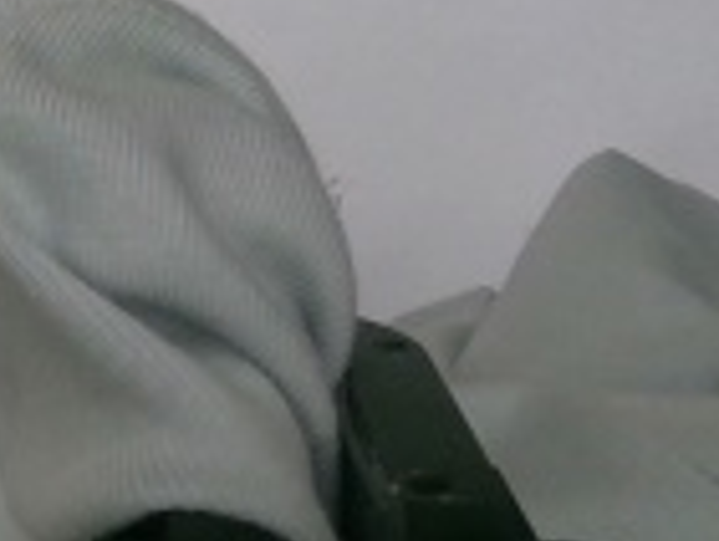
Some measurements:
nearer item, the point at <298, 538> vs the point at <298, 38> ... the point at <298, 538>
spatial distance the point at <359, 431> to the point at <665, 119> ... 335 mm
the point at <583, 74> distance from viewpoint ... 408 mm
depth at the point at <359, 431> ... 94 mm
the point at <665, 119> camera depth ... 406 mm
distance camera to the point at <420, 257> ... 379 mm
